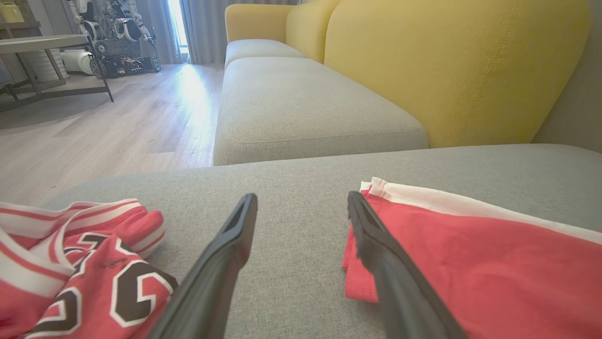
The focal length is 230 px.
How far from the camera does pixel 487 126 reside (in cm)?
57.0

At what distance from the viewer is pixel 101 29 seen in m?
2.45

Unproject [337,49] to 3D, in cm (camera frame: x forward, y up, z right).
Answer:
(122.7, 70.1, 19.8)

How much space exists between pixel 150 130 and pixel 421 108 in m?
1.40

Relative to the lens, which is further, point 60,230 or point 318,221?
point 318,221

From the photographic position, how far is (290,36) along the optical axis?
7.156 feet

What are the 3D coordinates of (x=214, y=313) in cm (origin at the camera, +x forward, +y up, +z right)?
(5.9, -3.5, -2.3)

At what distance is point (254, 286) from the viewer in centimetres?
18.7

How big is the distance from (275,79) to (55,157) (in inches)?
44.72

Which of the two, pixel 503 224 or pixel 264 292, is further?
pixel 503 224

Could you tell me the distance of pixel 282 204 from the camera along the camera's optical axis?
271 millimetres

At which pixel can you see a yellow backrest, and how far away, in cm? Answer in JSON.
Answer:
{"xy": [446, 70], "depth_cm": 58.6}

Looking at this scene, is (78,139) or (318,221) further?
(78,139)

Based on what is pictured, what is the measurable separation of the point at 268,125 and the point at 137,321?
18.25 inches

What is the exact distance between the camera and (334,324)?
0.17m

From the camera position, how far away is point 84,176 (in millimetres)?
930

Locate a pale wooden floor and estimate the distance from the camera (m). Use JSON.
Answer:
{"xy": [94, 136], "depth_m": 1.235}

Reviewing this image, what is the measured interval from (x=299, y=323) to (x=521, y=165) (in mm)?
432

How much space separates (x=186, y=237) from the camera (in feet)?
0.75
